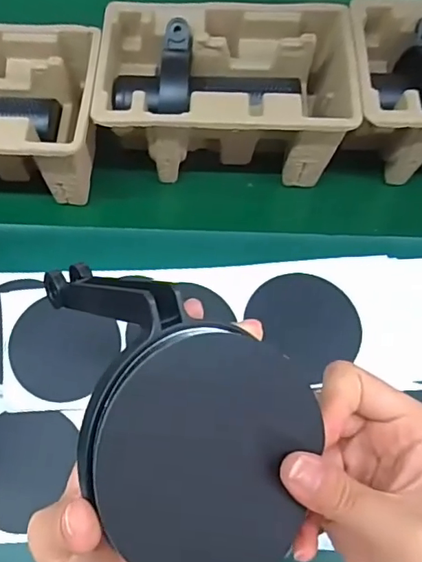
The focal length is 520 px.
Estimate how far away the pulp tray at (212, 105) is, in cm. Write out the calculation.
Opposite edges: (92, 94), (360, 94)
True size ≈ 25.7 cm
Size in pixels = 360 - 92 = 268 px
Distance from the camera = focal length · true size / size in pixels = 520 · 25.7 / 268 = 49.9 cm
